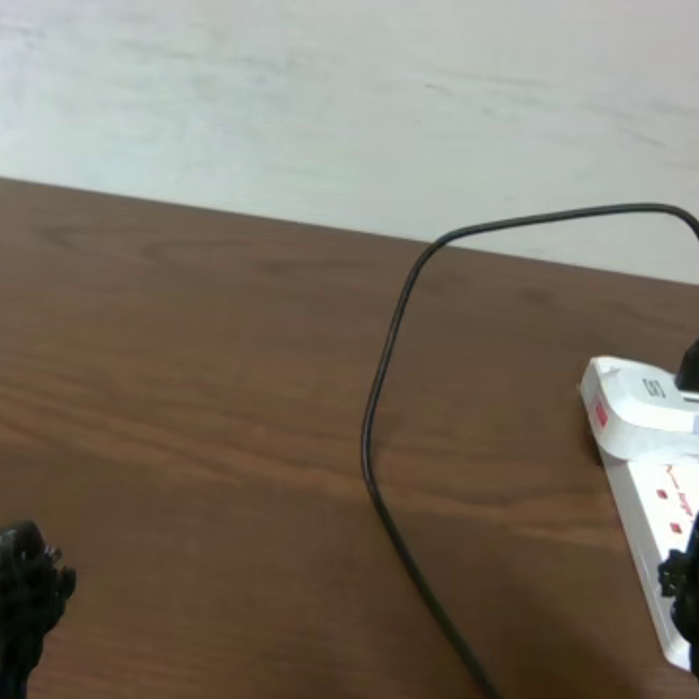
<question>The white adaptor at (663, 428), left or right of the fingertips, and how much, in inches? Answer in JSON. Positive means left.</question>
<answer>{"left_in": -6.4}</answer>
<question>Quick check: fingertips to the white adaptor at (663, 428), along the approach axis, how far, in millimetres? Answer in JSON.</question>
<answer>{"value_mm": 216}</answer>
